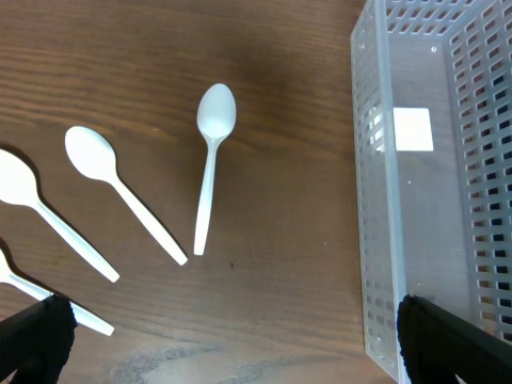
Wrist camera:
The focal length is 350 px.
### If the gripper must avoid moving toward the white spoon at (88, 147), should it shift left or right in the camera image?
right

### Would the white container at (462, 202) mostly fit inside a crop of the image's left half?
no

